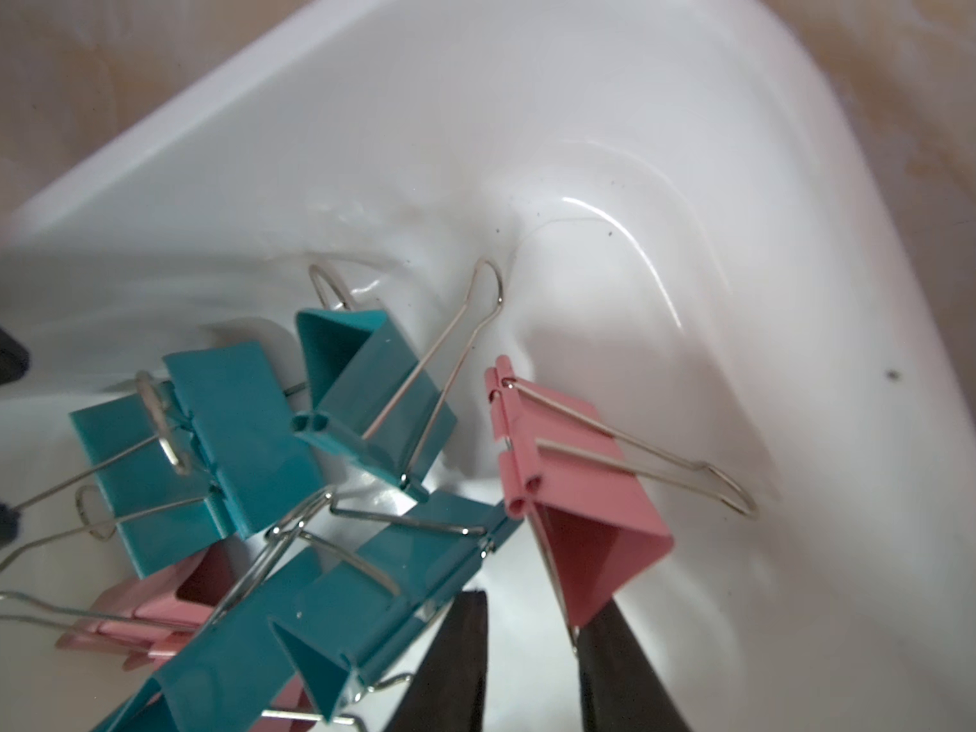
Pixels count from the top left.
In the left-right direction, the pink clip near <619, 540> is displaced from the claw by 1.8 cm right.
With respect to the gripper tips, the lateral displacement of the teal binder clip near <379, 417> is 3.2 cm left.
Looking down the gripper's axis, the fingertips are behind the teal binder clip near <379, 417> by 1.7 cm.
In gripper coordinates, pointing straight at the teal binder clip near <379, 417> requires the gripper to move up.
